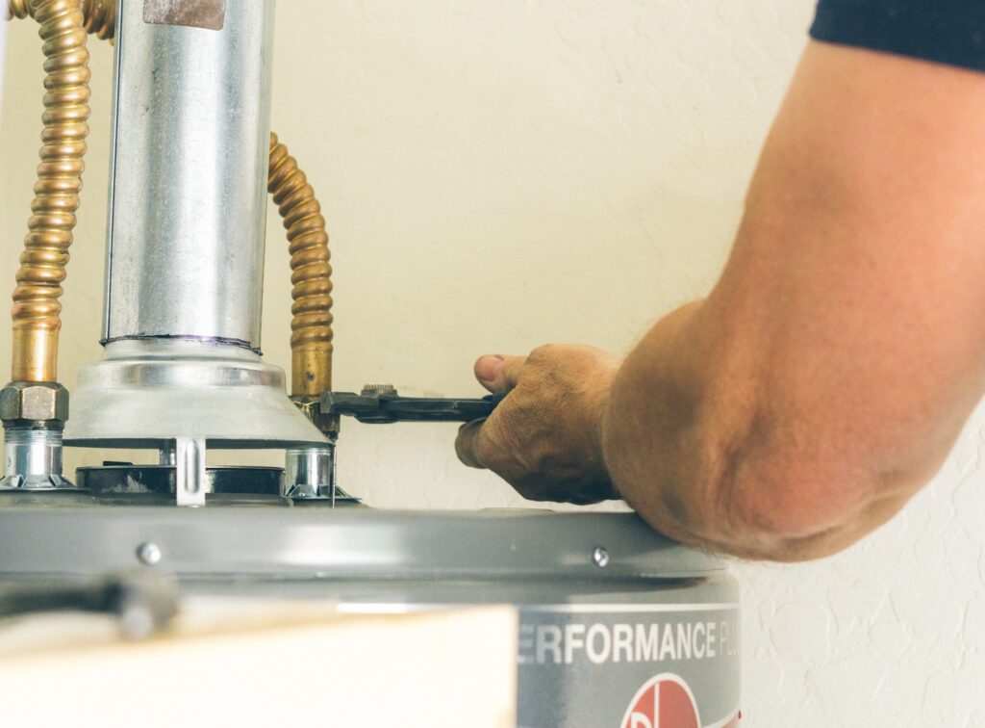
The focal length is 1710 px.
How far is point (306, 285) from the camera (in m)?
1.23
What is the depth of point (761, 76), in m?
1.34
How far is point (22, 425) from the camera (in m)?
0.97
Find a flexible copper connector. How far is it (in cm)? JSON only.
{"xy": [304, 274], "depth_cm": 123.4}
